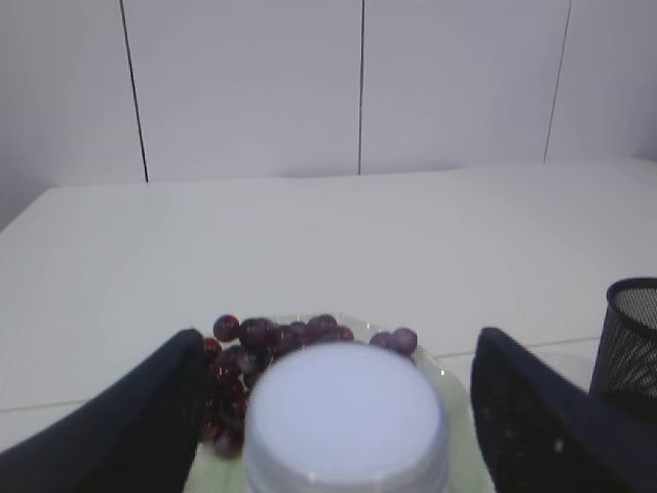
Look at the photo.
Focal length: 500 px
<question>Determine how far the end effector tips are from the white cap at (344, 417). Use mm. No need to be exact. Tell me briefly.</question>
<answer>Close to 33 millimeters.</answer>
